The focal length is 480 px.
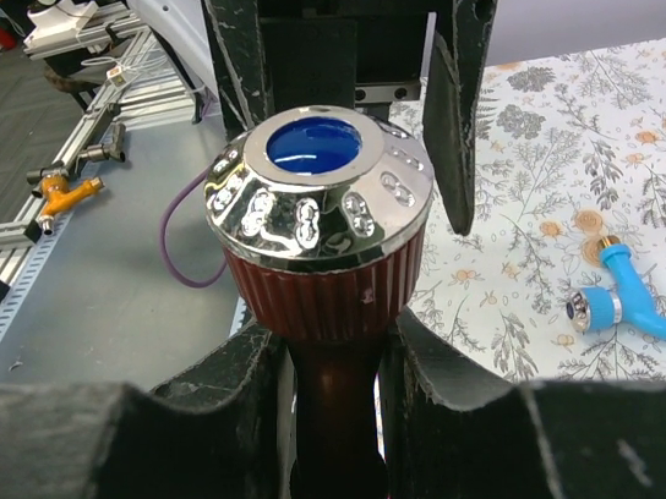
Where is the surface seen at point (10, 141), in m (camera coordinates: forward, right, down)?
(2.803, -1.885, -0.634)

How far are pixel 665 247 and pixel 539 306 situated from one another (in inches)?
5.34

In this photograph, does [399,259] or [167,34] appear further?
[167,34]

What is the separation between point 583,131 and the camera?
1.871 ft

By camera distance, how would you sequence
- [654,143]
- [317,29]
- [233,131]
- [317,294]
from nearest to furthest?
[317,294]
[317,29]
[233,131]
[654,143]

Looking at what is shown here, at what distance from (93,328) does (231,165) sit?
608 mm

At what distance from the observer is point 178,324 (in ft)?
1.856

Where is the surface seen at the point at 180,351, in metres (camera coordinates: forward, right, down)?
(0.541, -0.170, 0.114)

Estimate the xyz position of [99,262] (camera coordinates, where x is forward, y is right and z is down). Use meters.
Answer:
(0.676, -0.326, 0.018)

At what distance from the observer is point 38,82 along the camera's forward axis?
323.2 cm

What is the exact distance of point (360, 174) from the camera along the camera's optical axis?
7.0cm

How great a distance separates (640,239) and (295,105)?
1.352 ft

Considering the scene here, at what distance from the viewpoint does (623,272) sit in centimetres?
42.6

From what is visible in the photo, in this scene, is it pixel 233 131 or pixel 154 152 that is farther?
pixel 154 152

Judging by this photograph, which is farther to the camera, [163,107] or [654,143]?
[163,107]

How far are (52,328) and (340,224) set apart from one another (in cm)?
67.3

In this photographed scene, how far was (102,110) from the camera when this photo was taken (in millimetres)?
927

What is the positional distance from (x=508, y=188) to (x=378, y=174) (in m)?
0.522

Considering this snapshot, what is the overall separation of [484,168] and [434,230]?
110 mm

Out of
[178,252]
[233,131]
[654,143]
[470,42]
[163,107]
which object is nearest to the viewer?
[470,42]

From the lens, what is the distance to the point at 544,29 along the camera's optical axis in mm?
703

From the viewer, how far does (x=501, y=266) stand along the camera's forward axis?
1.614 feet

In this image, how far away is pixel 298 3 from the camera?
7.47 inches
